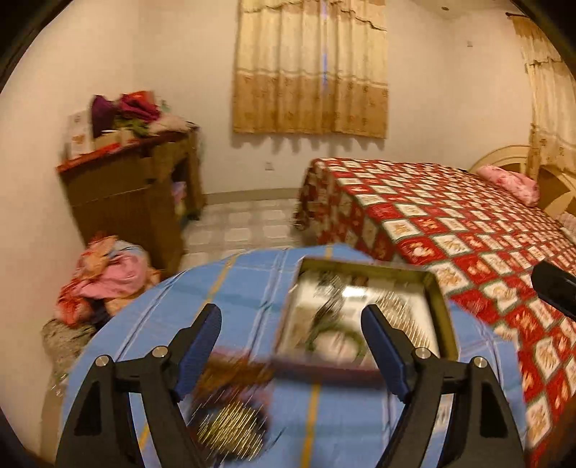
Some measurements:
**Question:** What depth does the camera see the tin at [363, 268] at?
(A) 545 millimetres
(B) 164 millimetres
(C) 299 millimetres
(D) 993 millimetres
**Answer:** (C) 299 millimetres

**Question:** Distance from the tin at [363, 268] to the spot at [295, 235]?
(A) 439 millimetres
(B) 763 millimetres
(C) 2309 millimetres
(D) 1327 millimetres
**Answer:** (D) 1327 millimetres

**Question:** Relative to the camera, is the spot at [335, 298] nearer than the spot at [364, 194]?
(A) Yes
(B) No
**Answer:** (A) Yes

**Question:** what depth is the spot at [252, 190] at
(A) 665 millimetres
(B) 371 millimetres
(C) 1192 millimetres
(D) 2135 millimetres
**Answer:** (D) 2135 millimetres

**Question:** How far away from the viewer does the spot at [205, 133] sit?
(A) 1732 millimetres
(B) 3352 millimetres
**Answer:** (A) 1732 millimetres

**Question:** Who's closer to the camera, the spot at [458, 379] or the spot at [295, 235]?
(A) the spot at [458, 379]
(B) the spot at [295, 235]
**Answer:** (A) the spot at [458, 379]

